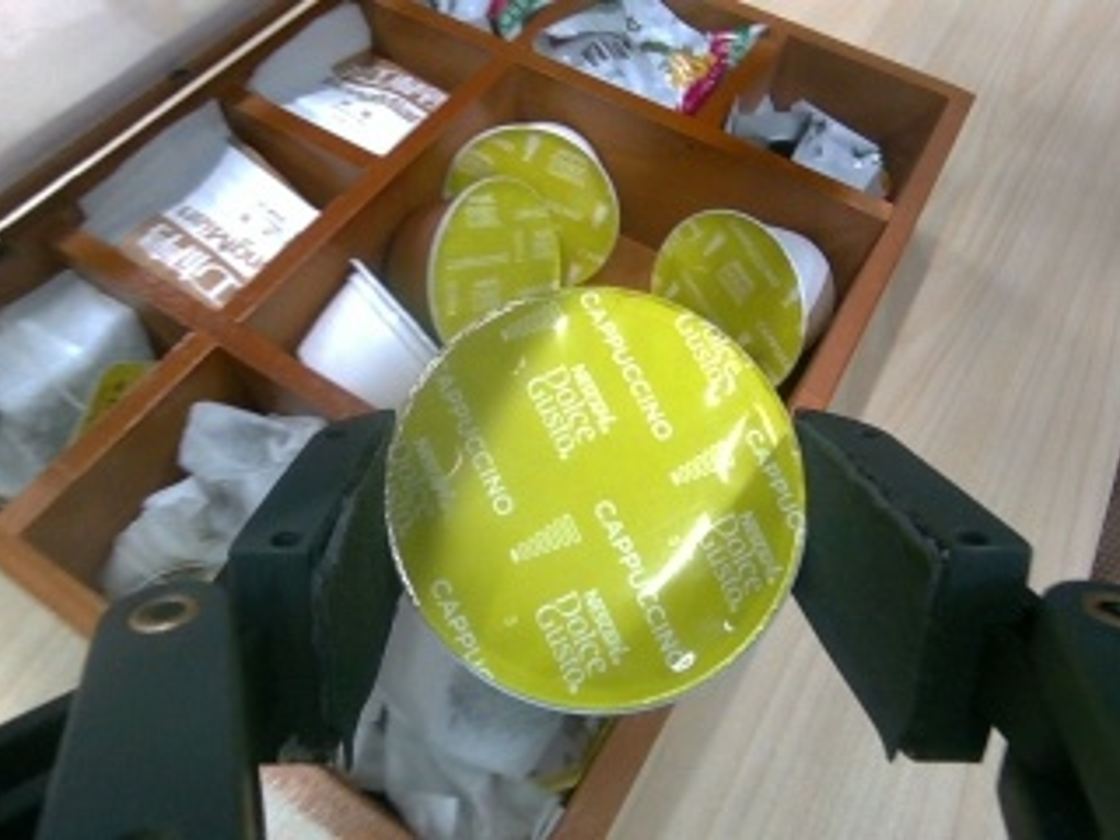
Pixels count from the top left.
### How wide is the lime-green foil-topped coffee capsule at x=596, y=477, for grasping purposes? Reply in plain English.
4.7 cm or so.

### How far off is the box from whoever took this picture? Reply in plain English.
The camera is 22.7 cm from the box.

